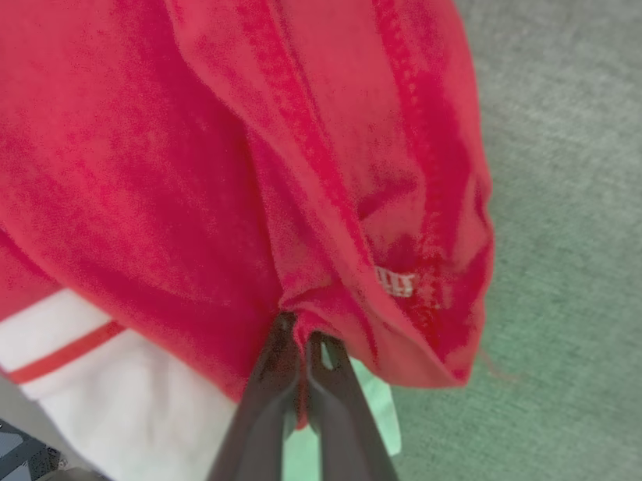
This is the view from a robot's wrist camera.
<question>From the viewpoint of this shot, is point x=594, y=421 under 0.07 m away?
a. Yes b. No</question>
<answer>b.</answer>
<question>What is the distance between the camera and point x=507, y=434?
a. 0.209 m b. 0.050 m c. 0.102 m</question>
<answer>c.</answer>
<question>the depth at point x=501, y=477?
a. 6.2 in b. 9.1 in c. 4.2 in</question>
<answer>c.</answer>
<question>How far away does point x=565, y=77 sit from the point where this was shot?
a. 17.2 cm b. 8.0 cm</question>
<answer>b.</answer>
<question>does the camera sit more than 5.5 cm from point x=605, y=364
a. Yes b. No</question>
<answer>a.</answer>
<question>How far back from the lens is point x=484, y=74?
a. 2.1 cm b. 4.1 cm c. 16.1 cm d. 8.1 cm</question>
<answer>d.</answer>
